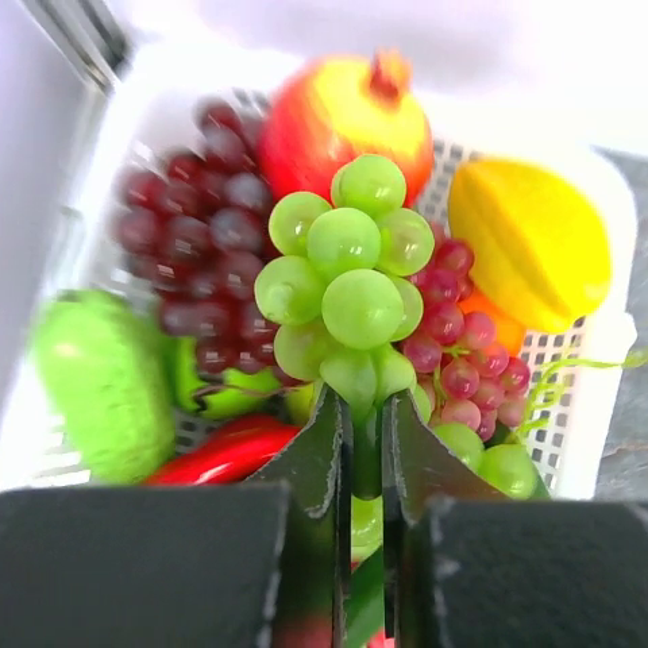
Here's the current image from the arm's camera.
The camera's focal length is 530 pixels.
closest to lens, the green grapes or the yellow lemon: the green grapes
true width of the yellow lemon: 63 millimetres
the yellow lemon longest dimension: 90 millimetres
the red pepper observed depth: 240 millimetres
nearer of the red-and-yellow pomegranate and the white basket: the red-and-yellow pomegranate
